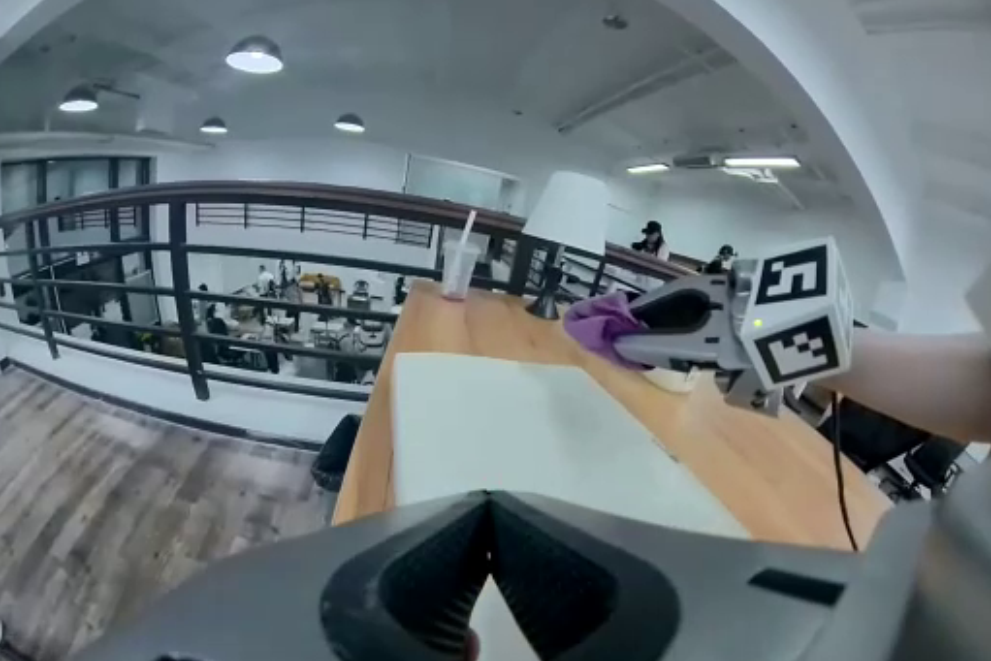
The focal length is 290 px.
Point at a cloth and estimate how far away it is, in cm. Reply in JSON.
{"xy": [596, 322], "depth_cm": 27.5}
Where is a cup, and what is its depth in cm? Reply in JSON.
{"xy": [458, 260], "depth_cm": 69.6}
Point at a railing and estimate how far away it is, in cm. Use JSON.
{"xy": [334, 208], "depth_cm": 81.8}
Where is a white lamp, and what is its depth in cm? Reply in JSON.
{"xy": [571, 216], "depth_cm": 64.7}
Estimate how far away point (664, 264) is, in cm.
107.2
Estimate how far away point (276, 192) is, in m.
0.744
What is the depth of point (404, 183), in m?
5.317
